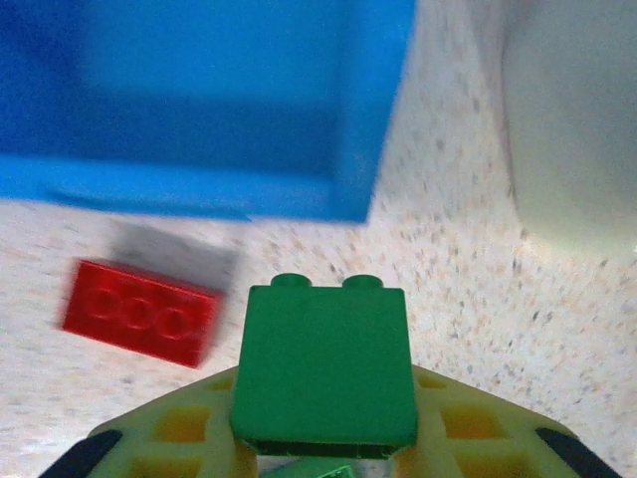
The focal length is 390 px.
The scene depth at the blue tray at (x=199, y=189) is 0.131 meters.
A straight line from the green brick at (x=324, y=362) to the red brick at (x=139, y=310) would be 0.123 meters long.
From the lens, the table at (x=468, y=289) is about 0.186 meters away.
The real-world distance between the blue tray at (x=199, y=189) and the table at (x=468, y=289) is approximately 0.131 meters.
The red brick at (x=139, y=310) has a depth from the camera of 0.166 meters.
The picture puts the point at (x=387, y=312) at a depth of 0.076 meters.
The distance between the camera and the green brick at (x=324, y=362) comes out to 0.070 meters.
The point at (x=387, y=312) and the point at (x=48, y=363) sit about 0.188 meters from each other.
